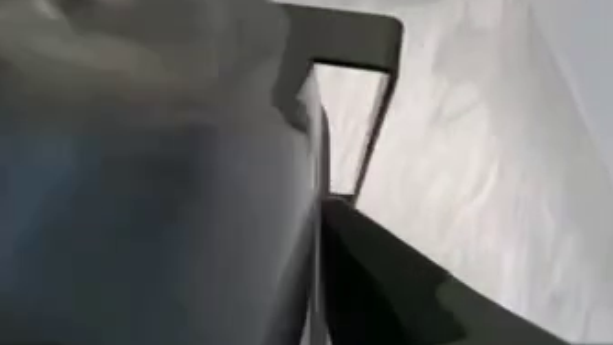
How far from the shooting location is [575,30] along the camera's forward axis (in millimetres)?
269

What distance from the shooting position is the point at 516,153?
28.8 centimetres

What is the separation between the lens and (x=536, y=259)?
0.276m

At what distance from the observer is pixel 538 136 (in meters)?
0.290

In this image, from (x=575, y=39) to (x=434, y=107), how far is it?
0.068 meters

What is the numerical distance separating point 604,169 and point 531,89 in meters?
0.049

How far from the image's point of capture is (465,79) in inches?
11.70

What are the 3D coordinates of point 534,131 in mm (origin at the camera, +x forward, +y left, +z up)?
(291, -107, 20)

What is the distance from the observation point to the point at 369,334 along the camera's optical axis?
0.251 feet

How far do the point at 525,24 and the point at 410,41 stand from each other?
0.192ft

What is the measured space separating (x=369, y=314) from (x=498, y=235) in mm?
217

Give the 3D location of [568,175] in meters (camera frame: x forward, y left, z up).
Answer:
(0.285, -0.119, -0.001)

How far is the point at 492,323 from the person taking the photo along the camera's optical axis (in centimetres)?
6.6

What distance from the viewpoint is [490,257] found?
0.277 m

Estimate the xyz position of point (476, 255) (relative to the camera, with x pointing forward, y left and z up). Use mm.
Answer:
(277, -75, -37)

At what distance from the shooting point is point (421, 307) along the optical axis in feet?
0.225
